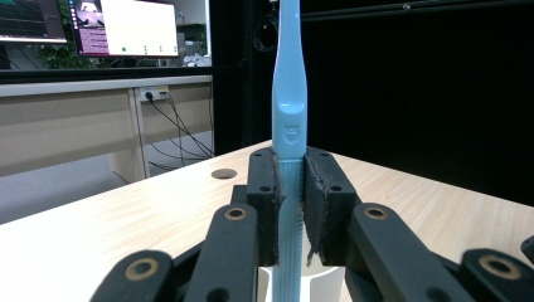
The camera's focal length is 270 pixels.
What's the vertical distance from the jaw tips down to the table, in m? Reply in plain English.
I'd estimate 0.172m.
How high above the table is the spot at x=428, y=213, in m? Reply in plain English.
It's 0.000m up.
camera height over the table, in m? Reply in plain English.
It's 0.217m up.
